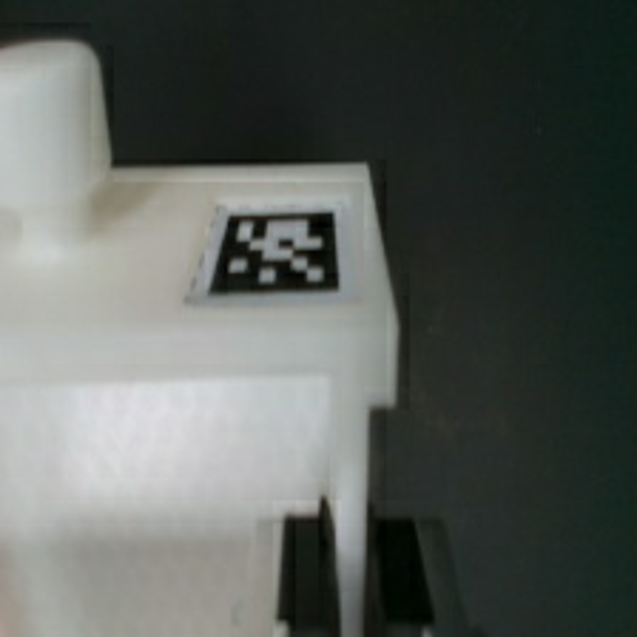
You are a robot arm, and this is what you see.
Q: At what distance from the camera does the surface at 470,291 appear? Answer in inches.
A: 7.3 in.
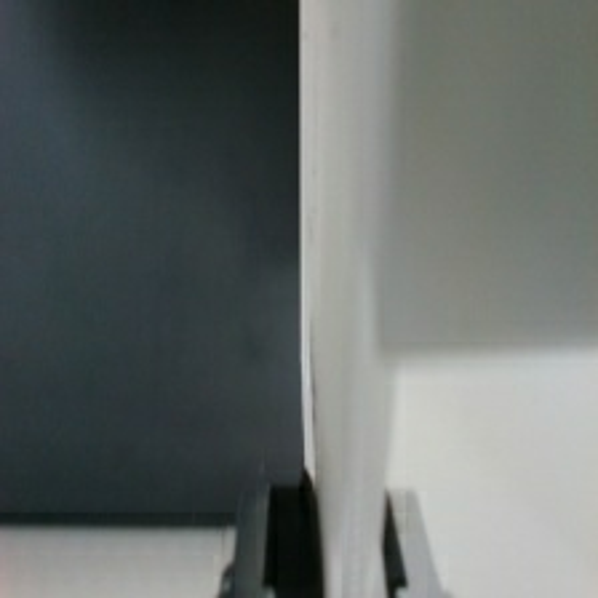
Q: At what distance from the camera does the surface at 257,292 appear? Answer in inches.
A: 6.4 in.
